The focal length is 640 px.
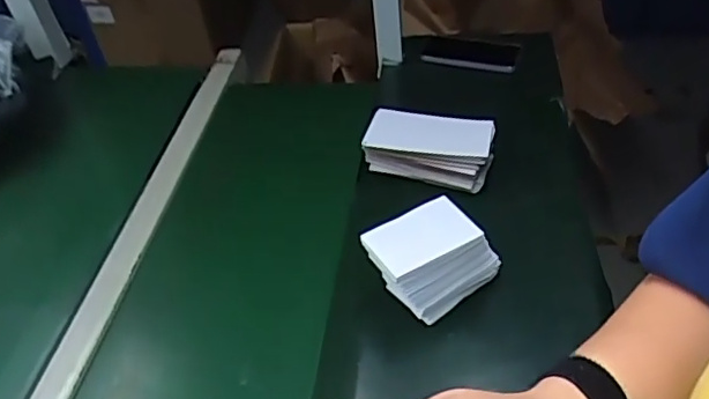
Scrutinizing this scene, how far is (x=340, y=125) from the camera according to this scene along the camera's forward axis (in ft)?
3.51

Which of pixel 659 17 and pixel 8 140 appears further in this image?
pixel 659 17

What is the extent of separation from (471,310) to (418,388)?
0.11m

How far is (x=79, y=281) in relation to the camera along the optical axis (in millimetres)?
1081

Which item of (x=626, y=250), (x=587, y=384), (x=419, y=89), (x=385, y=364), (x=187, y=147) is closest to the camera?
(x=587, y=384)

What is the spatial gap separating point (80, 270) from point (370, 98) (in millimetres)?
535

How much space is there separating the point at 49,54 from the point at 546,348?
89.6 cm

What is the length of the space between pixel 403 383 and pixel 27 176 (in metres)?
0.66

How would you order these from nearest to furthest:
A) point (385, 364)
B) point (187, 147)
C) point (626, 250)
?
point (385, 364), point (187, 147), point (626, 250)

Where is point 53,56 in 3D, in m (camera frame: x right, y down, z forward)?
(-0.471, -0.225, 1.104)

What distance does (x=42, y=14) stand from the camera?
1070mm

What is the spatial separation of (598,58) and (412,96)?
0.63 meters

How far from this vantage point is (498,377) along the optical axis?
0.65 metres

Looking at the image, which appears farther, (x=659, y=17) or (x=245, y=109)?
(x=659, y=17)

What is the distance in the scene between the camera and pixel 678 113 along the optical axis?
1.84 metres

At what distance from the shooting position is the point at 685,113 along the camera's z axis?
73.19 inches

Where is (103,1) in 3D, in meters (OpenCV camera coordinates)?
(-0.719, -0.571, 2.013)

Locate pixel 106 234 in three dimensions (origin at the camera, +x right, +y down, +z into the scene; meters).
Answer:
(-0.403, 0.059, 1.120)

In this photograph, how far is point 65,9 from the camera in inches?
76.12

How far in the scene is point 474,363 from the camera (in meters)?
0.66

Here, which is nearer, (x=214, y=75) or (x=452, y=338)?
(x=452, y=338)

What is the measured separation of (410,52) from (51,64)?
22.53 inches

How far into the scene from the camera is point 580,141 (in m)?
1.32
